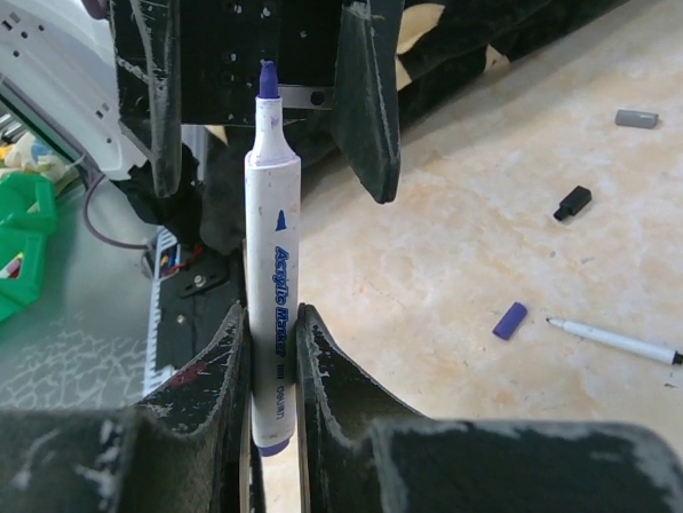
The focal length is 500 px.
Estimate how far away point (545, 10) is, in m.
0.50
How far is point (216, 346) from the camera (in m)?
0.11
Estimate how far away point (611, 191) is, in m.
0.41
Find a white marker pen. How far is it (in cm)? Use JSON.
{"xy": [272, 164], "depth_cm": 10.7}
